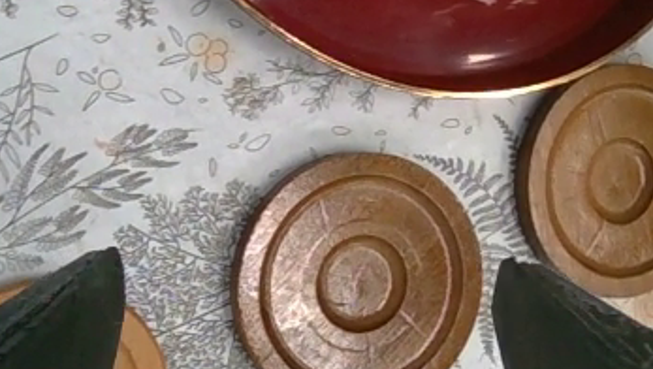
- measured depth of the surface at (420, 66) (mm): 341
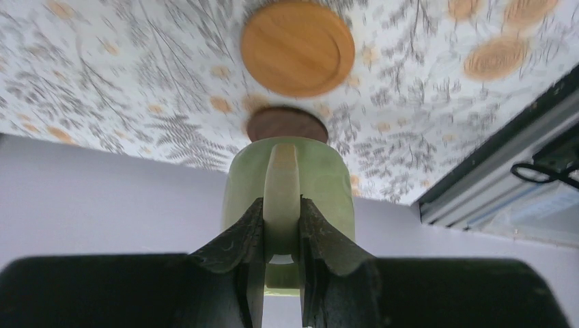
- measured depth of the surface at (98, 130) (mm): 383
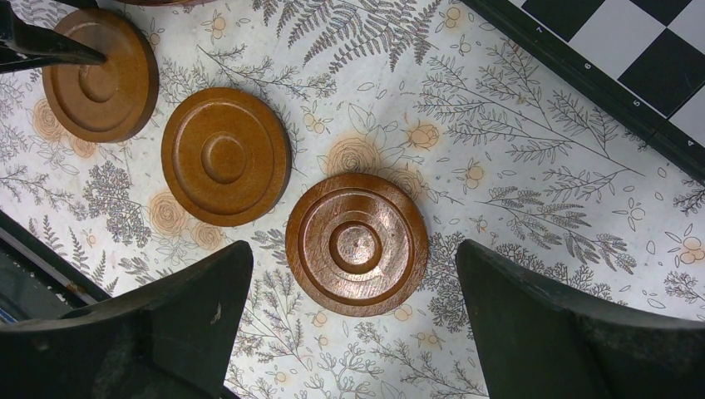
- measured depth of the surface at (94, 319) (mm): 69
